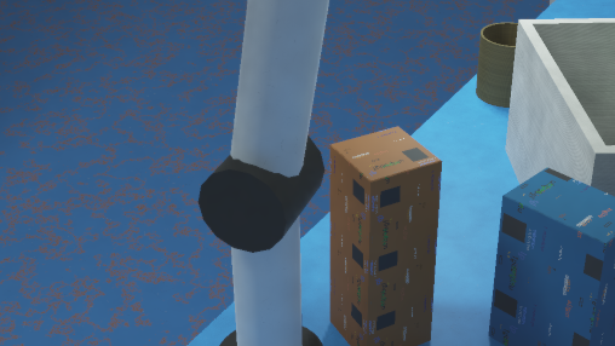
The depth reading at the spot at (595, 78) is 42.7 inches.
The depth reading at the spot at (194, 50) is 115.2 inches.
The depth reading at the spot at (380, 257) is 30.5 inches.
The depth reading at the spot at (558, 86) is 35.9 inches.
